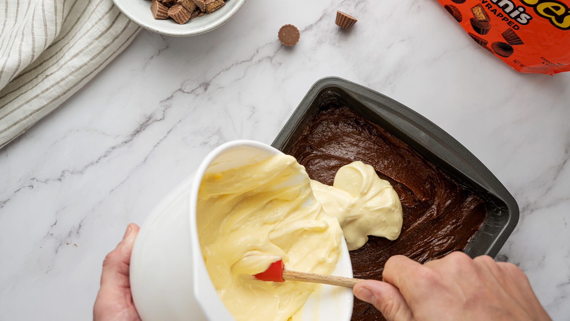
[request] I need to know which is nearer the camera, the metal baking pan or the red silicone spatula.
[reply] The red silicone spatula.
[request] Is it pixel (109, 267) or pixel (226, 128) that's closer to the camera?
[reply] Pixel (109, 267).
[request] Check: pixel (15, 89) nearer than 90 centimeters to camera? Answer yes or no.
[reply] Yes.
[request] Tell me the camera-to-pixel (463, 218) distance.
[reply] 48.5 centimeters.
